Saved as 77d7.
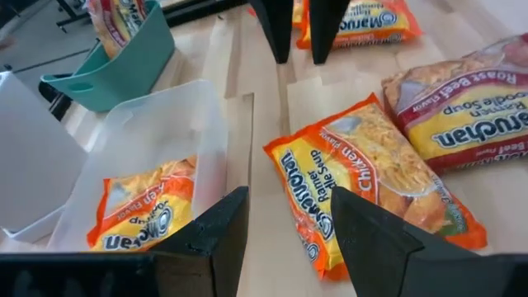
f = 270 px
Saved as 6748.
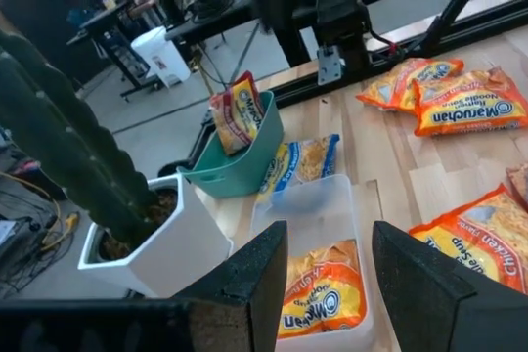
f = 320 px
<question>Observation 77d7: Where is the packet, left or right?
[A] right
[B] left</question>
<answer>[A]</answer>
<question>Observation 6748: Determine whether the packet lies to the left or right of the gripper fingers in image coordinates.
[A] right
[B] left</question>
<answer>[A]</answer>
